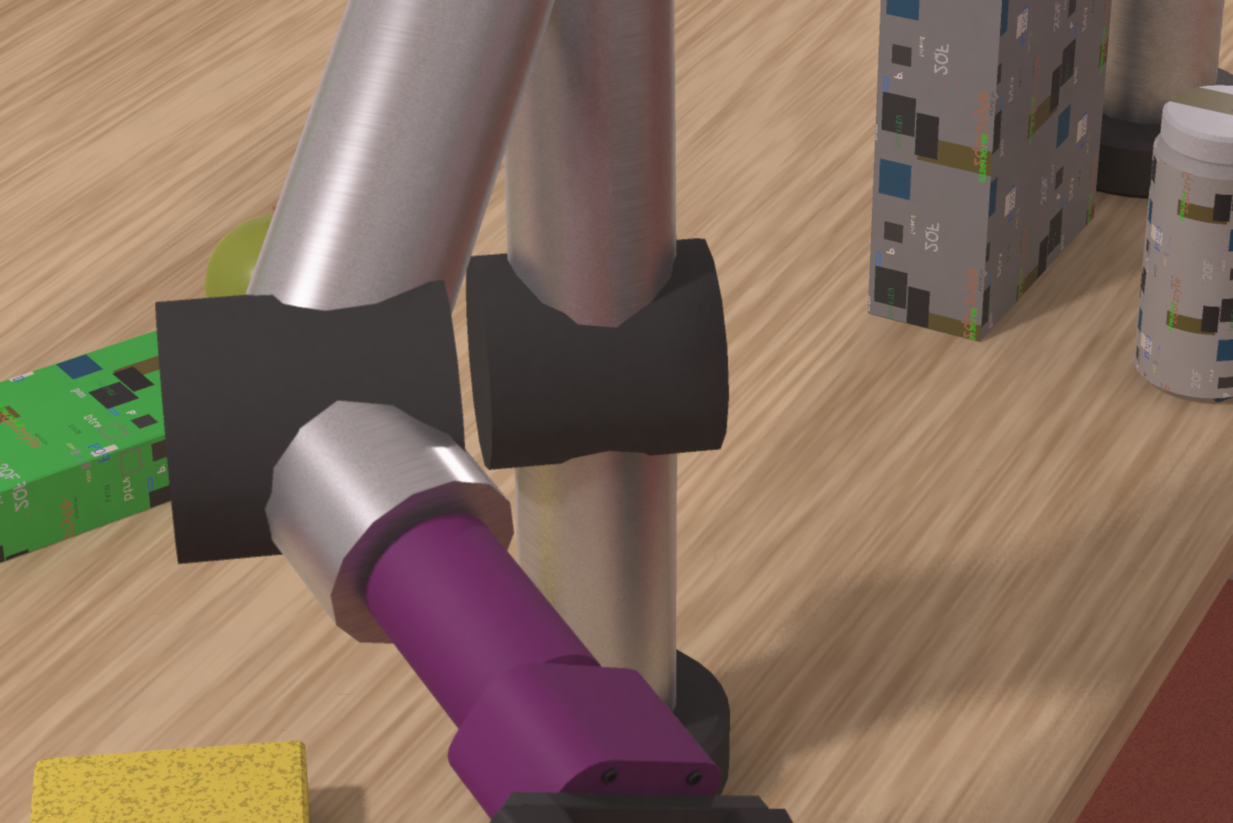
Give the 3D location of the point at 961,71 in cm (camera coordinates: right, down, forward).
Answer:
(16.8, -16.6, 147.4)

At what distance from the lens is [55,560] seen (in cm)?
137.5

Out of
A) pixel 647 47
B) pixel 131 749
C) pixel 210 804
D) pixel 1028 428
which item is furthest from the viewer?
pixel 1028 428

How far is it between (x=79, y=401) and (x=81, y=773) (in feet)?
0.934

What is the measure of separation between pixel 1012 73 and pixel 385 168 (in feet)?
2.061

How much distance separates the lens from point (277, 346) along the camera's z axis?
2.941 feet

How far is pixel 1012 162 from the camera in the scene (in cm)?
151.7

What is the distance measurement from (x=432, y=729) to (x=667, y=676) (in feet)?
0.401

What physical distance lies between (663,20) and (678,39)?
2.674ft

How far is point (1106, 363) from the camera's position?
1522mm

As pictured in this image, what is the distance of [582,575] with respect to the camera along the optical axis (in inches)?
45.35

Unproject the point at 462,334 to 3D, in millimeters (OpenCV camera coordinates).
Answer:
(-79, -39, 1552)

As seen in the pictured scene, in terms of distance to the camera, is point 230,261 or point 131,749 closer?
point 131,749

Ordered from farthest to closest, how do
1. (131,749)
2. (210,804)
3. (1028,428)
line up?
(1028,428) > (131,749) > (210,804)

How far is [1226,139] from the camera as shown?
141.4 cm

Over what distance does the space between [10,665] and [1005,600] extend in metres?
0.437

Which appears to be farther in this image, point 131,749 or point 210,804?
point 131,749

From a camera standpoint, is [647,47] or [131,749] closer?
[647,47]

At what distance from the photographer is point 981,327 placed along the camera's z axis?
1536mm

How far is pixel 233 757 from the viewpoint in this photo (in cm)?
119.0

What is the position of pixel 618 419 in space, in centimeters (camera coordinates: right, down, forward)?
(0.1, 0.3, 110.7)

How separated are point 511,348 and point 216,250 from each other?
45.2 centimetres

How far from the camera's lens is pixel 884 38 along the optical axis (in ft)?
4.876
